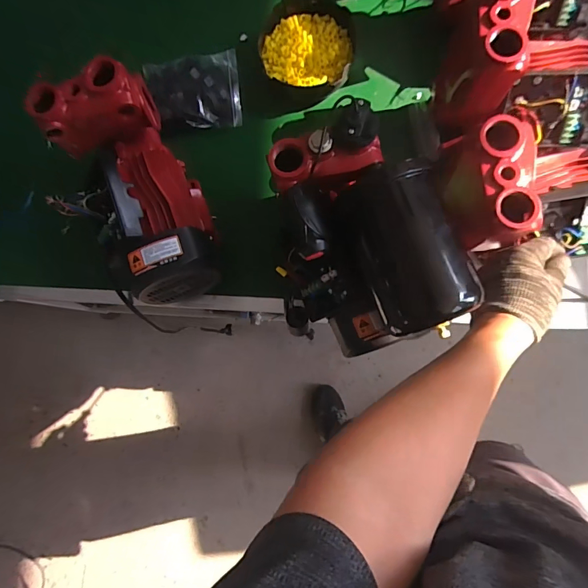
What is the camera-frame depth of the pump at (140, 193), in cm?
51.1
